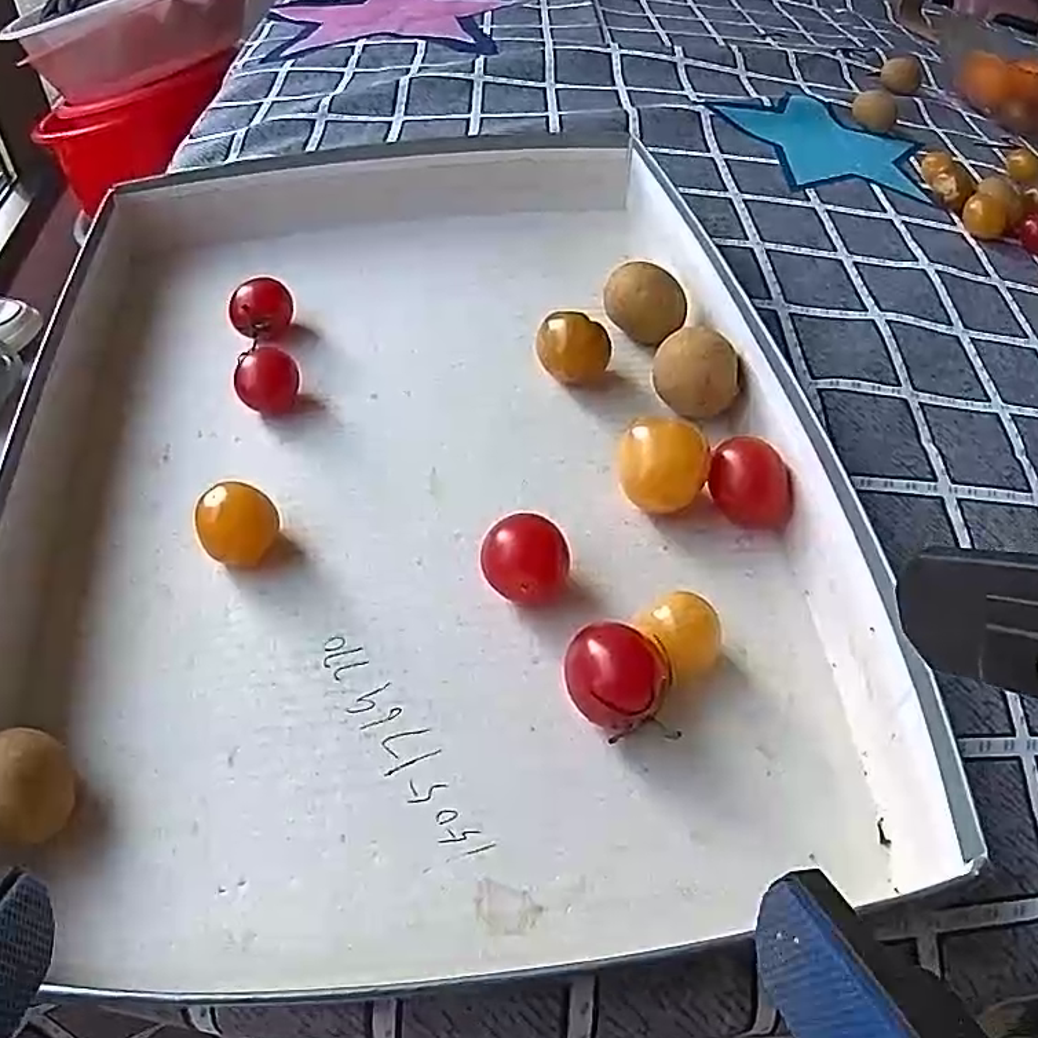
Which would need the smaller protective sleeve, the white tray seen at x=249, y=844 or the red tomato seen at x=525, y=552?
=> The red tomato
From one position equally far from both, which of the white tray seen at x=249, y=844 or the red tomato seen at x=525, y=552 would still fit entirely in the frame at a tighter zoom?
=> The red tomato
